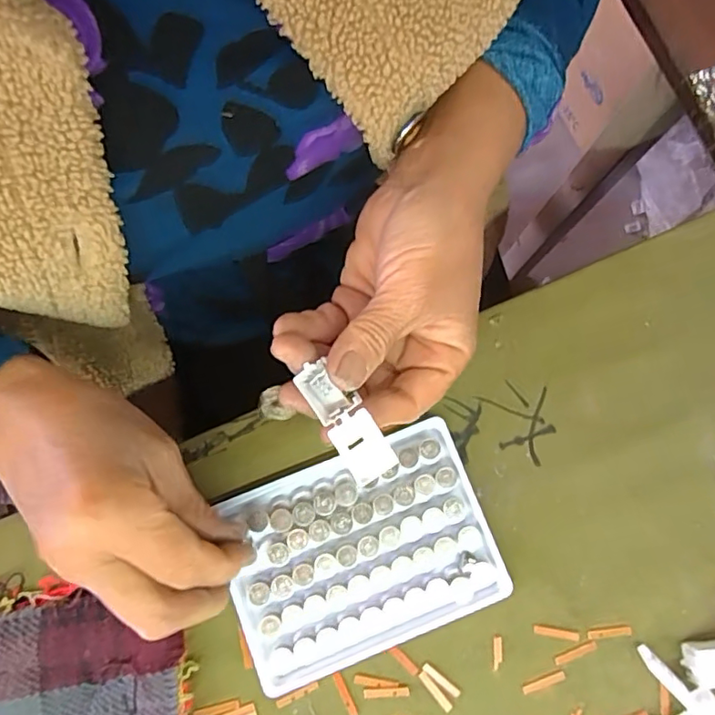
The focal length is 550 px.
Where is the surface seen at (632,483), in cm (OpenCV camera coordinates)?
(14.2, 6.5, 28.3)

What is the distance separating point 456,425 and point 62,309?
0.678 ft

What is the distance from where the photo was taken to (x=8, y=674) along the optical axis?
0.853 feet

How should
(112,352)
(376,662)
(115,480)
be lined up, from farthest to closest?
(112,352) → (376,662) → (115,480)

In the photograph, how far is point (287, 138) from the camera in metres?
0.265

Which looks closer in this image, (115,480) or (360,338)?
(115,480)

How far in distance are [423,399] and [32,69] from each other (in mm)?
199

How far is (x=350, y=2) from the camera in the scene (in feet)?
0.736

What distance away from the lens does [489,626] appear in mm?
275

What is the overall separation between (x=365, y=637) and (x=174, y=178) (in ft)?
0.773

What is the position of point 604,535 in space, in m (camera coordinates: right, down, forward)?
(0.127, 0.091, 0.281)

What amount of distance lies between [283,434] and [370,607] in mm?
95

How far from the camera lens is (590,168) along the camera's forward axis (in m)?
0.617

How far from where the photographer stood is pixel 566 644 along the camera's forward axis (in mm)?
273

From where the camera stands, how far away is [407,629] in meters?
0.271

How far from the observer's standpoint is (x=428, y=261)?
0.238 metres

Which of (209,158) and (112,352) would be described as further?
(112,352)

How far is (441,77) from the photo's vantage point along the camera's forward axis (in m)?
0.253

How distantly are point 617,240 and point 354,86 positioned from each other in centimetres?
104.8

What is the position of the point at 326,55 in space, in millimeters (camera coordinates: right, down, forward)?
(-13, -127, 231)

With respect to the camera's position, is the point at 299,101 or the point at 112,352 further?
the point at 112,352

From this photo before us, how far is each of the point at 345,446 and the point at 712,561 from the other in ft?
0.660

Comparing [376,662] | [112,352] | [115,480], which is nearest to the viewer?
[115,480]
